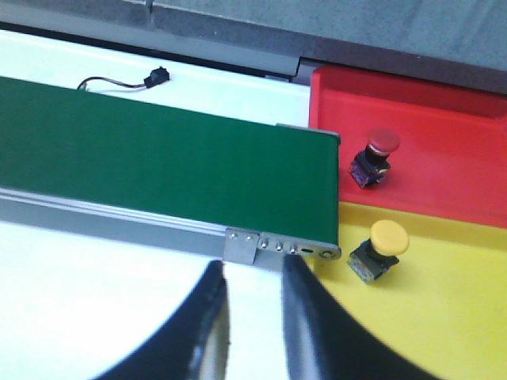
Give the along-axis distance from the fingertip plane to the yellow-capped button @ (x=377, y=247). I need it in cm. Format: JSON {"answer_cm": 23.2}
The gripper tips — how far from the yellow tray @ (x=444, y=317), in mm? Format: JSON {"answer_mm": 374}
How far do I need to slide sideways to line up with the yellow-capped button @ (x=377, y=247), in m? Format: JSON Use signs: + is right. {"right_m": 0.116}
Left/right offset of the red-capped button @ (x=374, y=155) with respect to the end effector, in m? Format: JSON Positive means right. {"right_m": 0.141}
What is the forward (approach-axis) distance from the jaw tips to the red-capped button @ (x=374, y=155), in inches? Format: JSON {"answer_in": 13.7}
